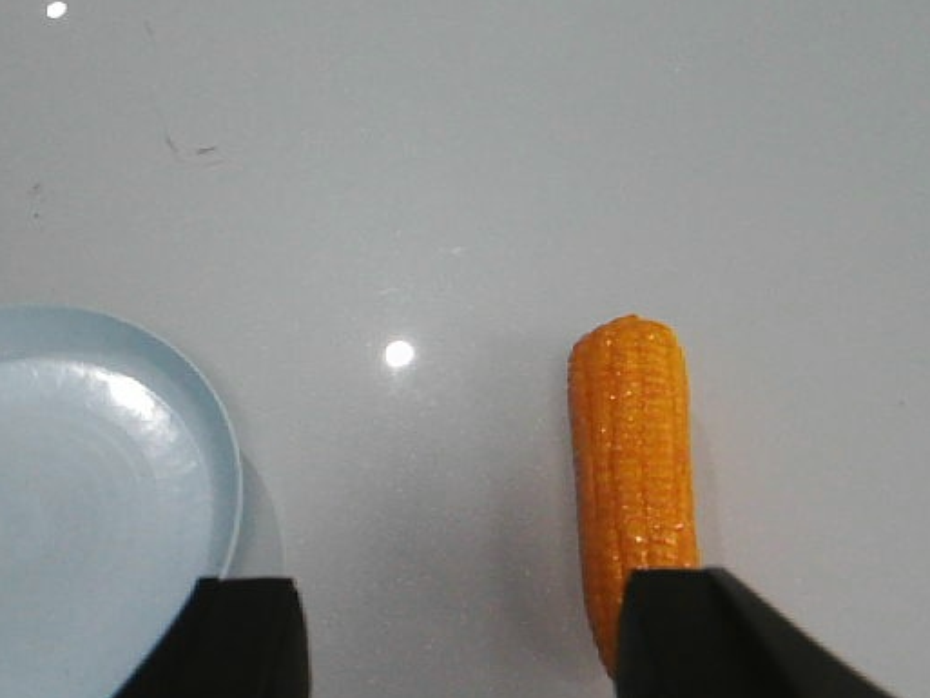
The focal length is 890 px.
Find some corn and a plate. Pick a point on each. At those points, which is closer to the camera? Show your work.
Corn: at (629, 374), depth ≈ 32.0 cm
Plate: at (53, 459), depth ≈ 39.4 cm
Comparison: 32.0 < 39.4
Closer to the camera: corn
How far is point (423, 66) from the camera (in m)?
0.47
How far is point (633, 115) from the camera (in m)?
0.43
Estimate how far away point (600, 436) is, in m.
0.31
